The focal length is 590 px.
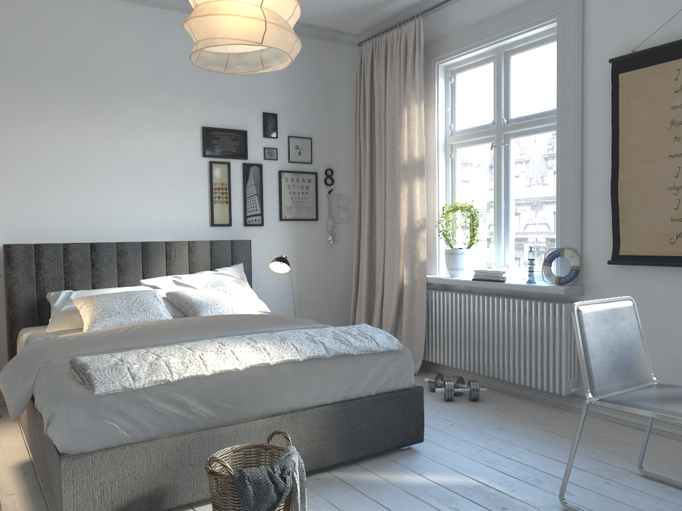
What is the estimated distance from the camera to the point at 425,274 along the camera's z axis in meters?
4.38

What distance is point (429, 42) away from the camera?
4.49 m

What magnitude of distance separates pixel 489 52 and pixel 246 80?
188 cm

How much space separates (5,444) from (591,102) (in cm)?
374

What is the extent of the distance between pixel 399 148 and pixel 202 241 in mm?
1630

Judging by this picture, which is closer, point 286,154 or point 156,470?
point 156,470

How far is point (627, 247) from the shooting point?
324cm

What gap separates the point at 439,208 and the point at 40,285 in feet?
9.30

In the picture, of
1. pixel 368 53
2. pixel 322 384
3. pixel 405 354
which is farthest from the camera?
pixel 368 53

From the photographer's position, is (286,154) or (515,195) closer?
(515,195)

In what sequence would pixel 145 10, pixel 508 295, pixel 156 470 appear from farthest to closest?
1. pixel 145 10
2. pixel 508 295
3. pixel 156 470

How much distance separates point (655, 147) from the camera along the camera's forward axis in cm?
307

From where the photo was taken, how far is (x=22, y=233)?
3.88m

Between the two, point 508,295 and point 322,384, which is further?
point 508,295

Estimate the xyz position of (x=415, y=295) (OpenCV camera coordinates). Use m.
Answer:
(0.56, 0.22, 4.46)

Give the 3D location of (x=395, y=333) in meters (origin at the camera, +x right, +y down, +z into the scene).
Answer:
(0.42, 0.52, 4.58)

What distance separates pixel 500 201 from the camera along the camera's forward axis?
410 centimetres

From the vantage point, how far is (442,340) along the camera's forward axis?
171 inches

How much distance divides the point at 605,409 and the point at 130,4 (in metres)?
4.12

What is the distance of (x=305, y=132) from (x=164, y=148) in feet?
4.01

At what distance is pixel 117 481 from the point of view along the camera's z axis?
2137mm

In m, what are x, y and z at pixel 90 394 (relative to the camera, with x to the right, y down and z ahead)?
(-0.89, 0.46, 2.11)

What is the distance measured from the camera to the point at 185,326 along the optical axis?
3110mm
